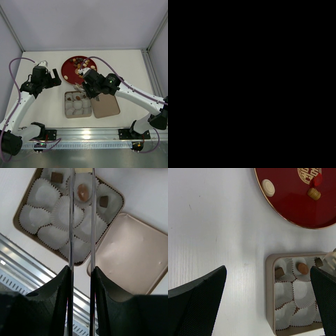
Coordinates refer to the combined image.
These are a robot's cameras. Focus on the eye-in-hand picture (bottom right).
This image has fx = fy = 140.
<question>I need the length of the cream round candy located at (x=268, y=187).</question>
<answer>40 mm</answer>
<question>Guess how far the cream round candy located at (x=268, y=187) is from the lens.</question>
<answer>304 mm</answer>
